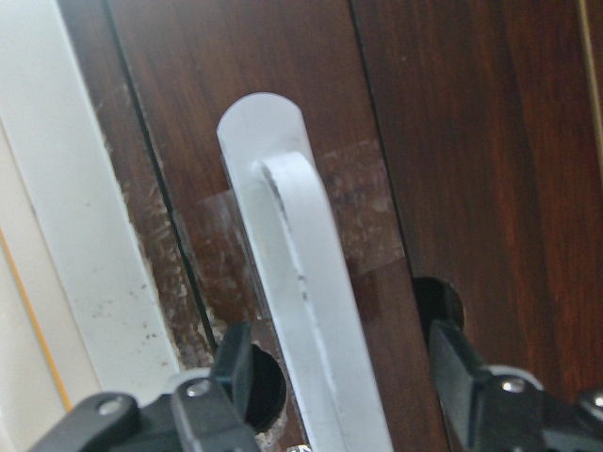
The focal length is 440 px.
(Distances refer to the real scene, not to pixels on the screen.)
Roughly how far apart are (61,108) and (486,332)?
0.592 ft

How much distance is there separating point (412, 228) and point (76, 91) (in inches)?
4.97

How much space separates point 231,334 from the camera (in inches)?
5.37

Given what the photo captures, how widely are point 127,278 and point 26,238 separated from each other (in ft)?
0.110

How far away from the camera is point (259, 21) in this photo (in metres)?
0.148

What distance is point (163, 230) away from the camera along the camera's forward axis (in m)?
0.148

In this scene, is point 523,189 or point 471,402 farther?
point 523,189

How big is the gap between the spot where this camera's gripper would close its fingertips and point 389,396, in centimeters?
4.2

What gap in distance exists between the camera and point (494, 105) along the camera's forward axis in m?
0.174

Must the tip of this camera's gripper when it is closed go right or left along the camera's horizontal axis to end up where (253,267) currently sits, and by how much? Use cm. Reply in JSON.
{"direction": "left", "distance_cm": 3.1}

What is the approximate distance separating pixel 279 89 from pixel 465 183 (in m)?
0.082

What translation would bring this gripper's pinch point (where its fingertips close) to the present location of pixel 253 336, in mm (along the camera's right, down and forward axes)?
(-32, 2, 1)

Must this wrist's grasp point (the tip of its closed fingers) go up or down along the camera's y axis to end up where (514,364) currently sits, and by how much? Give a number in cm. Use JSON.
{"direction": "down", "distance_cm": 2.3}

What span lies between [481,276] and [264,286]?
0.091 m

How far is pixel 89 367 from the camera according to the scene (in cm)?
15.3

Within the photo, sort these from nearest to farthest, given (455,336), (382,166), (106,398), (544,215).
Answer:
(106,398) < (455,336) < (382,166) < (544,215)

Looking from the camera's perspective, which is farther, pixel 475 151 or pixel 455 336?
pixel 475 151

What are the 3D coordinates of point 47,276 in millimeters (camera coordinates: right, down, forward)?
(-87, 17, 146)

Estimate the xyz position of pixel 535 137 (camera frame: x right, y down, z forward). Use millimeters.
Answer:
(93, -35, 181)

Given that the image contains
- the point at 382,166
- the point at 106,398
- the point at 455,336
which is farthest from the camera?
the point at 382,166

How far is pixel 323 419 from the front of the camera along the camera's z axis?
0.525 feet

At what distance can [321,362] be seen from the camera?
132mm

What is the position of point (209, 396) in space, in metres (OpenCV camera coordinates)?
(-0.023, 0.040, 0.101)

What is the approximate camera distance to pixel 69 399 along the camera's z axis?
0.152 metres

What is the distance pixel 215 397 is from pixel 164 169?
78mm

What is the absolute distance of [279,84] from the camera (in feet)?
0.500

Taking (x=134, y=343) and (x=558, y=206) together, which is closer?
(x=134, y=343)
